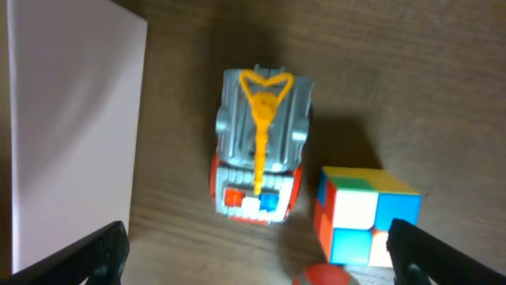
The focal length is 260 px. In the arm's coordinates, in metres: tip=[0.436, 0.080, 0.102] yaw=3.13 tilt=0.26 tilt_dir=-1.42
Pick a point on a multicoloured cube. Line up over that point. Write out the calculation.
Multicoloured cube: at (364, 198)
Spot straight below the gripper: (253, 196)
Error right in the picture ≈ 0.065 m
Error up in the picture ≈ -0.008 m
Picture right, in the arm's axes = (cos(yaw), sin(yaw)) = (cos(3.13), sin(3.13)) = (-1.000, 0.012)
Picture up, in the arm's axes = (-sin(yaw), cos(yaw)) = (-0.012, -1.000)
Move = error right · picture right + error up · picture up = 0.065 · (-1.000, 0.012) + (-0.008) · (-0.012, -1.000) = (-0.065, 0.009) m
New position = tip + move = (0.436, 0.080) + (-0.065, 0.009) = (0.371, 0.089) m
Distance to move = √((-0.065)² + 0.009²) = 0.066 m
Lined up already (within 0.02 m)? 0.066 ≥ 0.02, so no
